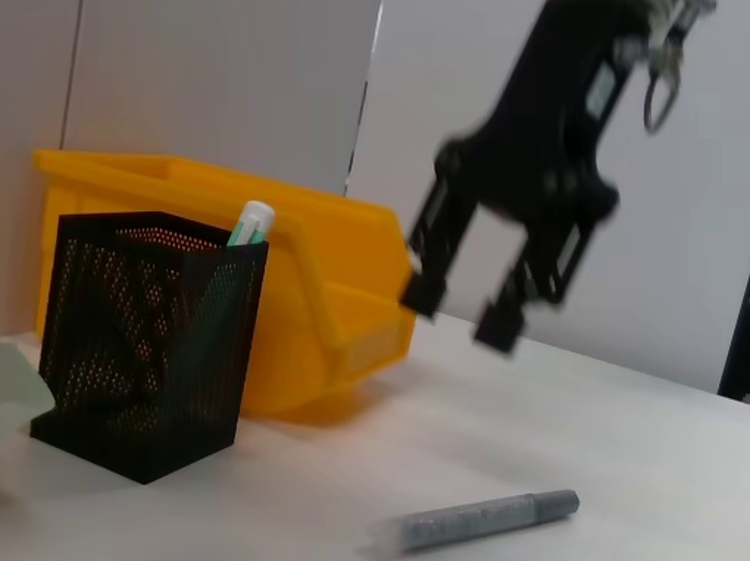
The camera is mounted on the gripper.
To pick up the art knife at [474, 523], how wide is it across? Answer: Looks like 1.6 centimetres.
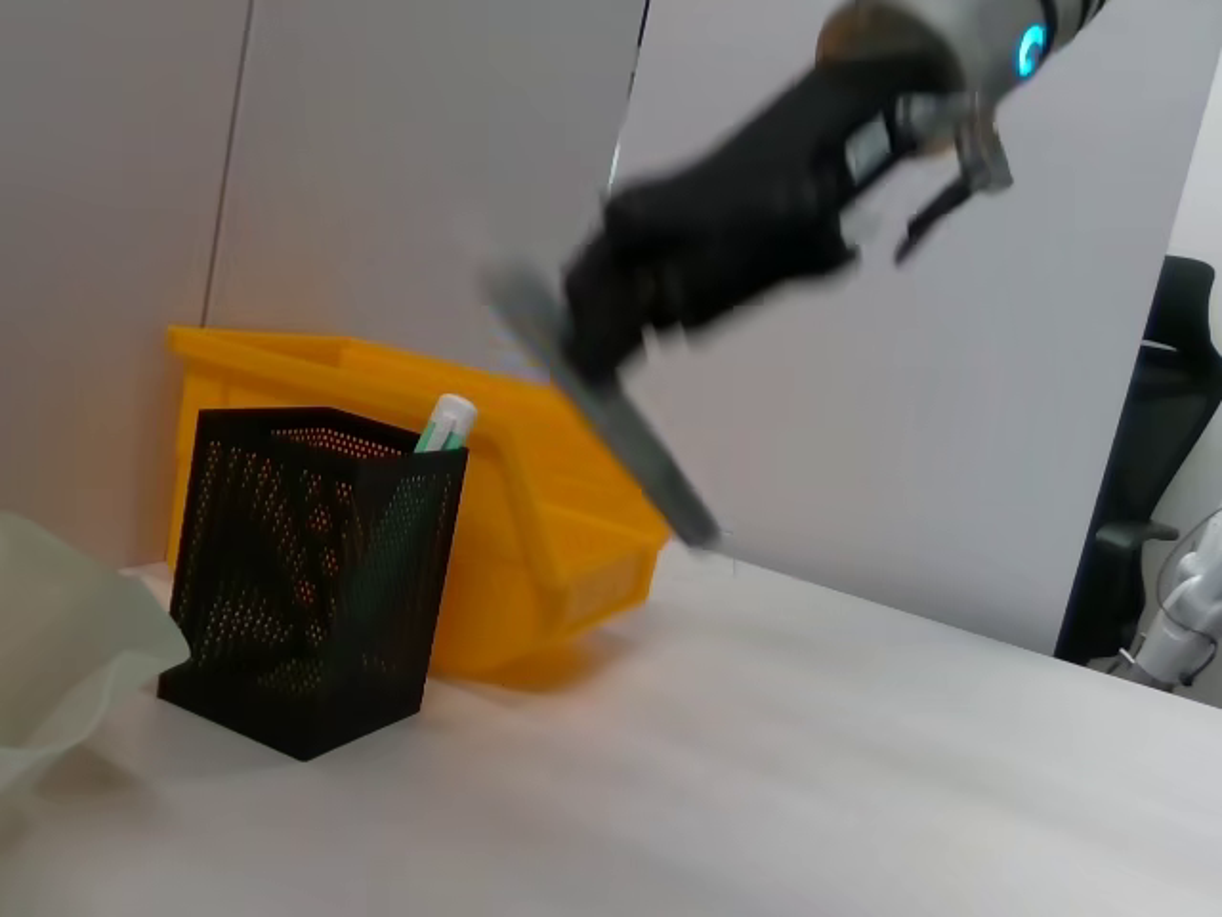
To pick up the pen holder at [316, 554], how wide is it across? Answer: Looks like 9.8 centimetres.
